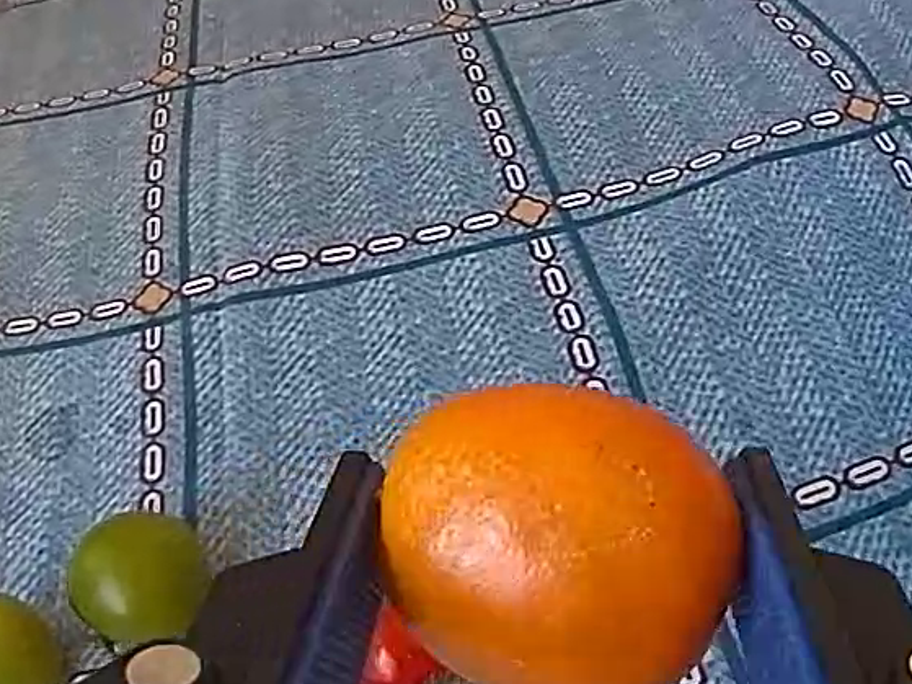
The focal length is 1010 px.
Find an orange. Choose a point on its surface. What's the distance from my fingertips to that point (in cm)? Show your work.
Where the fingertips would meet: pixel (553, 482), depth ≈ 13.1 cm
Orange: pixel (560, 531), depth ≈ 9.5 cm
Ahead = object depth - fingertip depth = 9.5 - 13.1 = -3.6 cm
Right of the fingertips ≈ 0.1 cm
Down from the fingertips ≈ -0.4 cm
Distance = √(ahead² + right² + down²) = √((-3.6)² + 0.1² + (-0.4)²) = 3.6 cm
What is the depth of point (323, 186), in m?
0.340
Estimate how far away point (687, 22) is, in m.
0.408
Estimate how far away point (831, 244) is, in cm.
30.8
